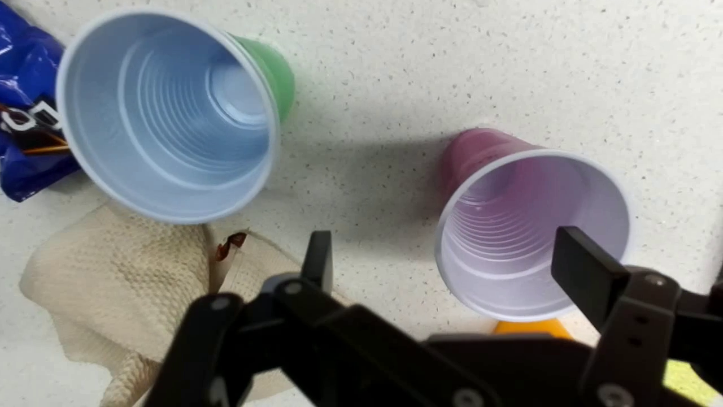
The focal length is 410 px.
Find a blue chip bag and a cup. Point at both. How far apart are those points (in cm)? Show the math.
Blue chip bag: at (36, 159), depth: about 26.7 cm
Cup: at (174, 92), depth: about 24.1 cm
Difference in the image plane: about 10.7 cm
Depth difference = 26.7 - 24.1 = 2.6 cm
Straight-line distance = sqrt(difference in the image plane^2 + depth difference^2) = sqrt(10.7^2 + 2.6^2) = 11.0 cm
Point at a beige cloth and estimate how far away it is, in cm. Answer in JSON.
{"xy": [116, 275], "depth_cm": 28.3}
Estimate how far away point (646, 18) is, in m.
0.259
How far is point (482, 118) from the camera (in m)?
0.289
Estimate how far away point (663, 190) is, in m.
0.306
